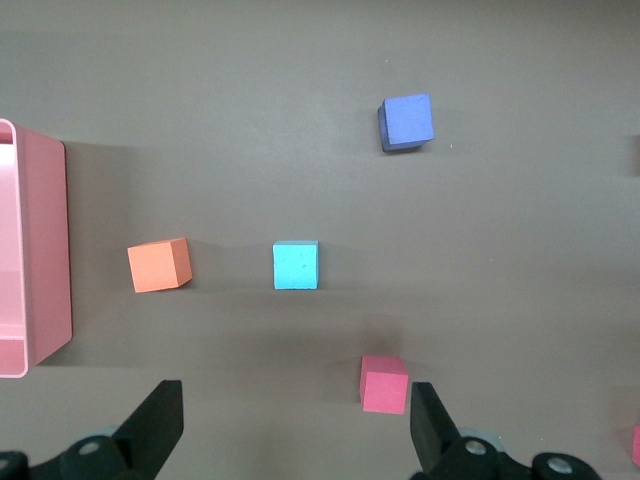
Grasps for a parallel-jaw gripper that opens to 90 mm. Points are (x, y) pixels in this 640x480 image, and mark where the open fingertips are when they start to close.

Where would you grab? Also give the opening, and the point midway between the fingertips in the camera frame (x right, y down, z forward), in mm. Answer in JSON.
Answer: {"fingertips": [[144, 237], [179, 289]], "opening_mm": 87, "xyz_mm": [-230, 28, 551]}

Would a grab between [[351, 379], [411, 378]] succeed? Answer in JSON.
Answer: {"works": true}

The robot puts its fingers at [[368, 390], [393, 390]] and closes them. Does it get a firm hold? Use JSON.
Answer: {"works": false, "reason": "too_narrow"}

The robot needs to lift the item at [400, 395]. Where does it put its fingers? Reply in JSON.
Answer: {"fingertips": [[355, 380], [407, 384]]}

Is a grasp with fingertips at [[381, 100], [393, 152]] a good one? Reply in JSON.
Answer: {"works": true}

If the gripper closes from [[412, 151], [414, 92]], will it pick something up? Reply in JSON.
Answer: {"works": true}

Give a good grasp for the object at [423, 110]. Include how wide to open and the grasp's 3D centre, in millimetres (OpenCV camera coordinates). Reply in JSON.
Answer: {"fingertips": [[374, 128], [433, 119]], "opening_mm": 82, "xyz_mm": [111, -165, 530]}

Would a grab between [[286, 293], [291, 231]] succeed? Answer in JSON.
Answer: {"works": true}

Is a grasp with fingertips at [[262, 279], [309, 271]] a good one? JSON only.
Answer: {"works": false, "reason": "finger_hits_object"}

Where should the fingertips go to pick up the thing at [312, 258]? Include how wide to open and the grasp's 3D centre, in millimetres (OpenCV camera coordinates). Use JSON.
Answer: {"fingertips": [[270, 262], [323, 262]], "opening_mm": 77, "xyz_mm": [-37, 26, 552]}

